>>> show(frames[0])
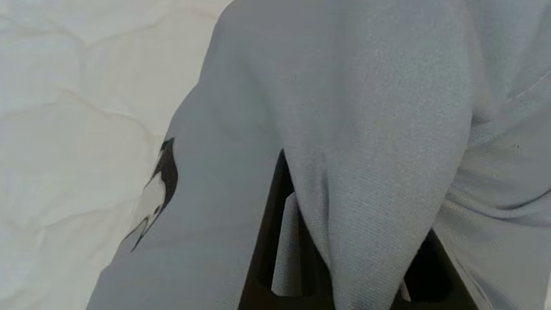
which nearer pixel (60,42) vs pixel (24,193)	pixel (24,193)
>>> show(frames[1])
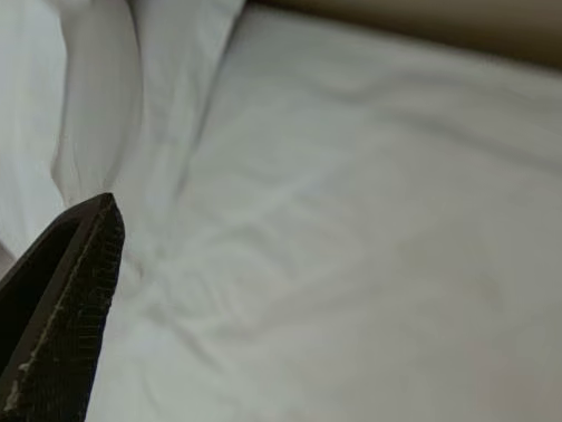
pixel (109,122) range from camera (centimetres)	83.4
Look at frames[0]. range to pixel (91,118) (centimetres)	67.9
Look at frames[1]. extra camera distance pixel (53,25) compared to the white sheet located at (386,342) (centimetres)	12.8
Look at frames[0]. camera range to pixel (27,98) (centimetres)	71.5
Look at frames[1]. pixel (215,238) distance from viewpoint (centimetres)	84.2
